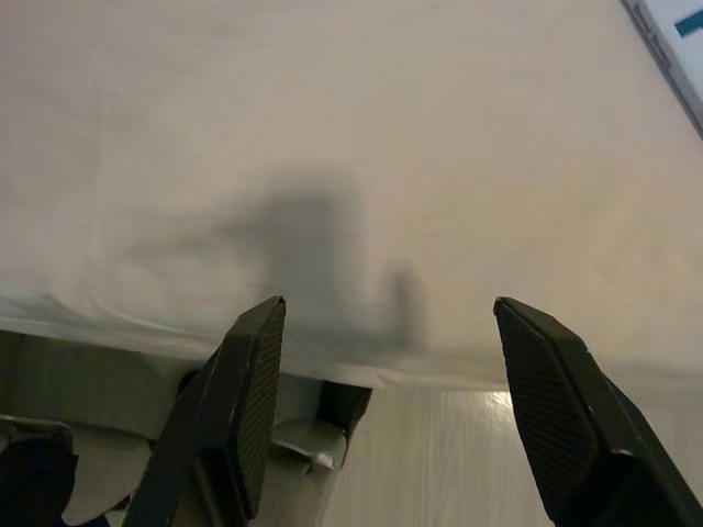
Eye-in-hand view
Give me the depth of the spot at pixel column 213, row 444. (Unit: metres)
0.066 metres

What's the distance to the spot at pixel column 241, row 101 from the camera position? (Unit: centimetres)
22.1 centimetres

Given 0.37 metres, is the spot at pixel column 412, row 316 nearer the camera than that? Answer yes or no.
yes

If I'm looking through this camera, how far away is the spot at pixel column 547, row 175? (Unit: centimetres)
18.9 centimetres

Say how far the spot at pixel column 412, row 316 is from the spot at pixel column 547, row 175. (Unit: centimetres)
8.4 centimetres

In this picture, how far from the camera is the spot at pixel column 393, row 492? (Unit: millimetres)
630 millimetres

